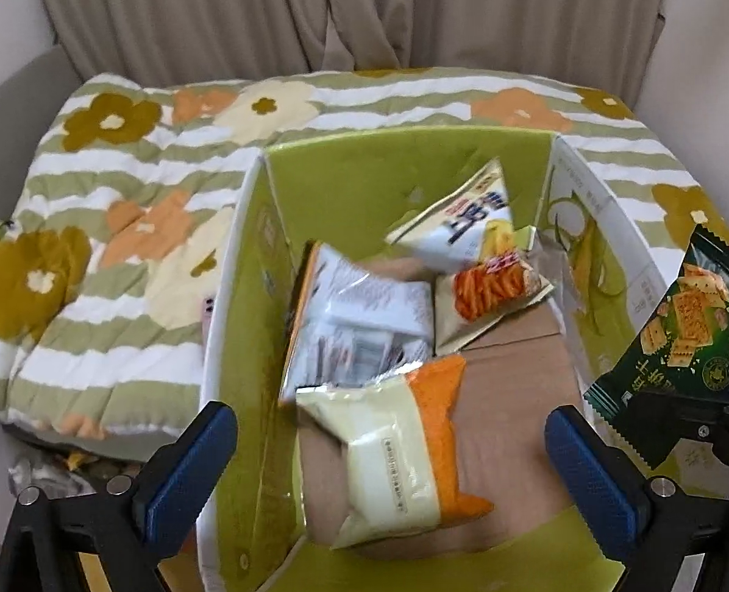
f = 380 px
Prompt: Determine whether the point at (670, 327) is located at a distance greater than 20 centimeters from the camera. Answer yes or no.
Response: No

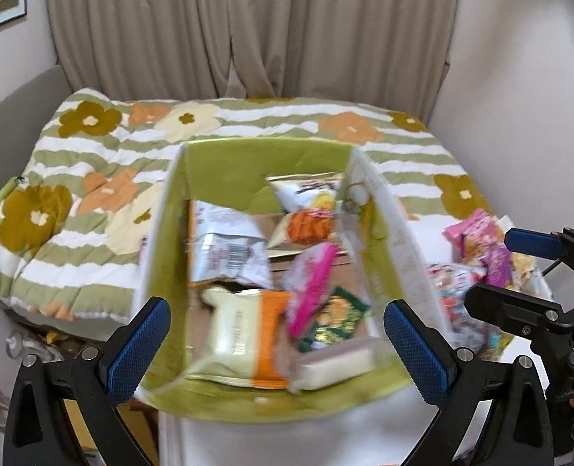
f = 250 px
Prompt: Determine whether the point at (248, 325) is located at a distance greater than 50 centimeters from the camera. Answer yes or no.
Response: No

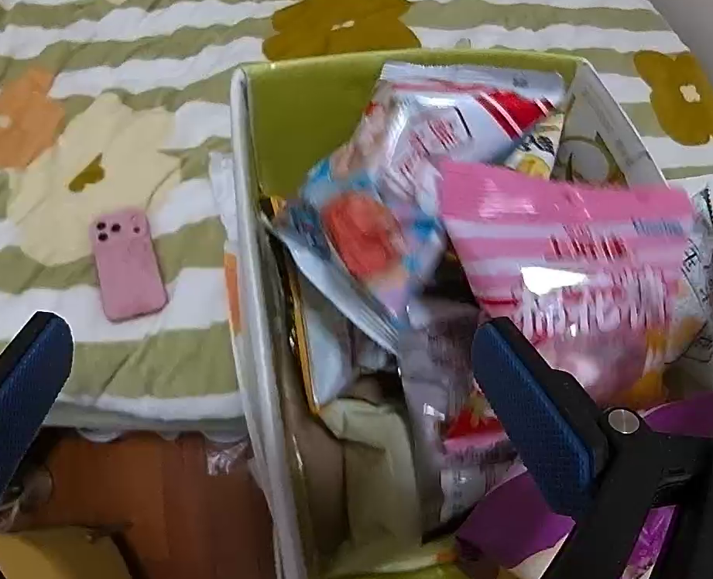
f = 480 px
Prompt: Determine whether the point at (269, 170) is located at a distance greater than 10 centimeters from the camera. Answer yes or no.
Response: Yes

